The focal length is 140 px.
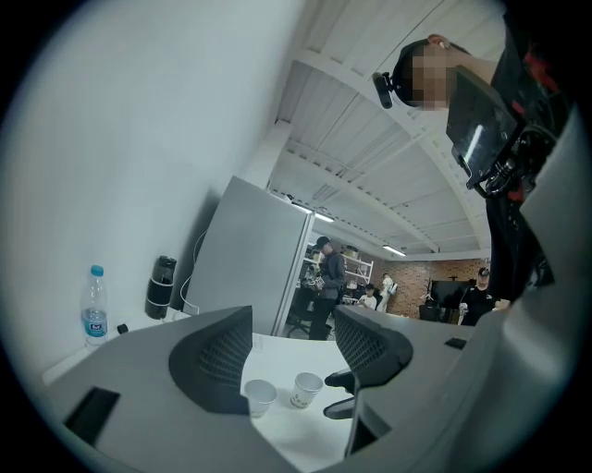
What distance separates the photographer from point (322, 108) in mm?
1289

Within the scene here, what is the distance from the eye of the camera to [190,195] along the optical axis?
1.712 feet

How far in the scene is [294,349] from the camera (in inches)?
21.83

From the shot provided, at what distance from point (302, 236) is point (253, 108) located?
3.085 feet

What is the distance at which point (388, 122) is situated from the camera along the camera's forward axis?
3.746 ft

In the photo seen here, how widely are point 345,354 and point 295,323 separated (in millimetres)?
2601

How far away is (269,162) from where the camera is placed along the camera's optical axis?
55.93 inches

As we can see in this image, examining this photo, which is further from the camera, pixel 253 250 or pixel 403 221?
pixel 403 221

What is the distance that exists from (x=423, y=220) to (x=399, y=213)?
630 mm

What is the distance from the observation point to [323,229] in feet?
12.846

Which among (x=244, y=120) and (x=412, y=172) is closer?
(x=244, y=120)

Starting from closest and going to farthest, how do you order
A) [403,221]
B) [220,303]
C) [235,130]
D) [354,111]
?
[220,303] → [235,130] → [354,111] → [403,221]

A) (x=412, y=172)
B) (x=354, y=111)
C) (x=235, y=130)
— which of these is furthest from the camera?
(x=412, y=172)

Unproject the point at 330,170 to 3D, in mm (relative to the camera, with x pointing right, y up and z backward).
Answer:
(612, 1165, -2286)

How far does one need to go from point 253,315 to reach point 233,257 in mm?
331

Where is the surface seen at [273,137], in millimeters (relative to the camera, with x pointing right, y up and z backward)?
(-269, 1202, -1471)

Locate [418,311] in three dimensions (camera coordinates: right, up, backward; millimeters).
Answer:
(3662, -2249, -3086)

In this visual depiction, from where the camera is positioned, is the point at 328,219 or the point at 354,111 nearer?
the point at 354,111

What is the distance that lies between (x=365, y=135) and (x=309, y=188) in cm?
164.6

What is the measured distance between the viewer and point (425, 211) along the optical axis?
2251 millimetres

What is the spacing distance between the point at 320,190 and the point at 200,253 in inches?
107.22

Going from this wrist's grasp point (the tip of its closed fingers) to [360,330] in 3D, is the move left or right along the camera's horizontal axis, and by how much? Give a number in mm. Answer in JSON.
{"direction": "right", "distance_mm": 27}

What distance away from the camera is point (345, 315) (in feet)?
0.266

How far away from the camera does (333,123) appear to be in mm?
1437

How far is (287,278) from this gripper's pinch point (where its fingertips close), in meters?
0.697

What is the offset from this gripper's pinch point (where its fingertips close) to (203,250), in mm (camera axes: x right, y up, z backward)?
(-436, -13, -475)

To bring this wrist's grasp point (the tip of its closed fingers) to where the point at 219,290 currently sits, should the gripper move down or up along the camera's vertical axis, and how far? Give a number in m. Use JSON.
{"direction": "down", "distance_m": 0.208}
